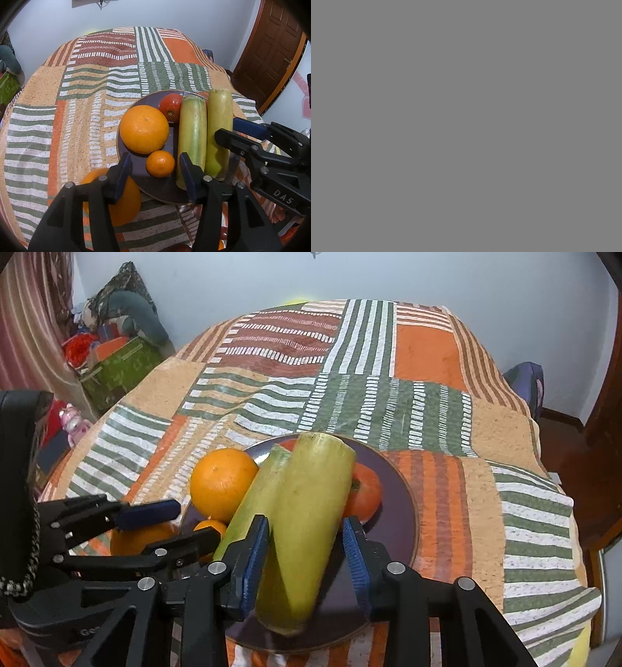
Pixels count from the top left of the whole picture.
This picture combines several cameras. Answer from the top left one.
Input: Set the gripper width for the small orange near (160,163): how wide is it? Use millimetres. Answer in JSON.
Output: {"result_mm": 34}
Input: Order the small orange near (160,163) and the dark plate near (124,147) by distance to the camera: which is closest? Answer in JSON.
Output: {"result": "small orange"}
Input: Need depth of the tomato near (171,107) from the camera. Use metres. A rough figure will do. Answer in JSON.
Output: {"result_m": 0.17}
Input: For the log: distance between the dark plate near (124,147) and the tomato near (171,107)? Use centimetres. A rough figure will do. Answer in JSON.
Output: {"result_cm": 8}
